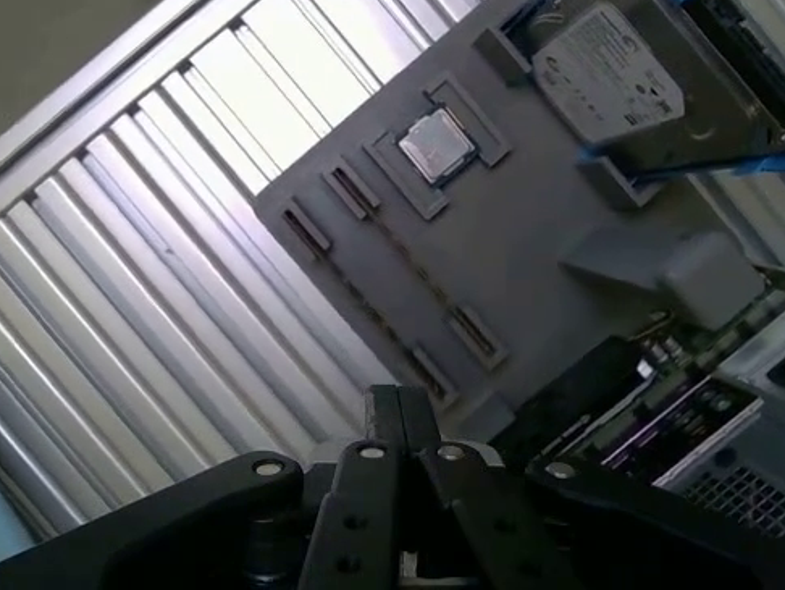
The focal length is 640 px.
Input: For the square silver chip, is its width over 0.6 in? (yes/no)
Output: yes
